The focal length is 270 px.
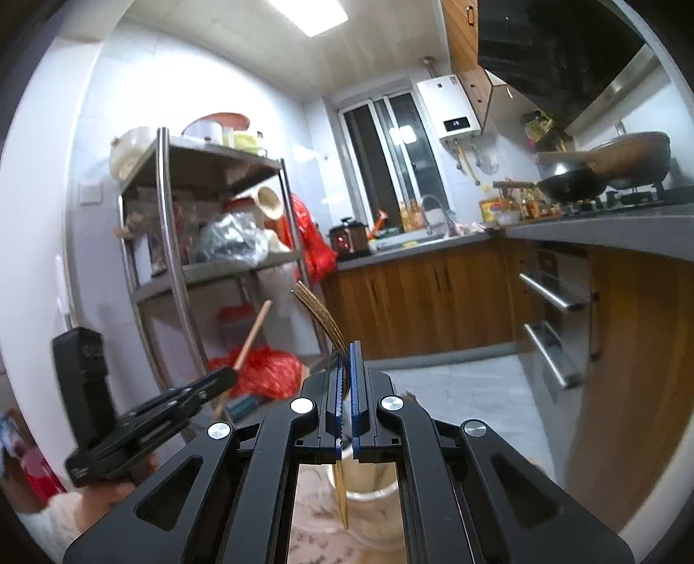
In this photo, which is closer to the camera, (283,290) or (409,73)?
(283,290)

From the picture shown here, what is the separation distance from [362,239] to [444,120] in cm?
112.0

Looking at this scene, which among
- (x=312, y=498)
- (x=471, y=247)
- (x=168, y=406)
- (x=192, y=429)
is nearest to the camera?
(x=168, y=406)

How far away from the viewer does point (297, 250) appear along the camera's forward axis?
3.240ft

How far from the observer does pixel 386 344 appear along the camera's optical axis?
67.97 inches

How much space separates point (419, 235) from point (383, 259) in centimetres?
57.2

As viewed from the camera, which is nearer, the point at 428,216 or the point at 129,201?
the point at 129,201

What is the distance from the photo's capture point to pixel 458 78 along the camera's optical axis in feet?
4.86

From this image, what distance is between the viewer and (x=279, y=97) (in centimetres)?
168.2

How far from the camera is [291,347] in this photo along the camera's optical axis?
4.644ft

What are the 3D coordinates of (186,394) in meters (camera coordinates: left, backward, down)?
(0.121, -0.162, 0.080)

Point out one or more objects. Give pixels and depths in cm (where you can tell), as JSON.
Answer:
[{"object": "shiny steel rack", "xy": [167, 243], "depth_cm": 51.3}, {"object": "glossy gold metal fork", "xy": [319, 315]}]

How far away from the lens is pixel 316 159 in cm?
209.5

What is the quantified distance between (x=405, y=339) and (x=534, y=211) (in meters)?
1.18

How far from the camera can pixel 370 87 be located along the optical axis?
1.92 metres

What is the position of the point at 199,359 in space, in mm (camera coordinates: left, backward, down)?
(350, -544, 171)

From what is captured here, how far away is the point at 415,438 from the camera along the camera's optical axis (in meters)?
0.07

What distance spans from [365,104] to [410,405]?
2.67 m
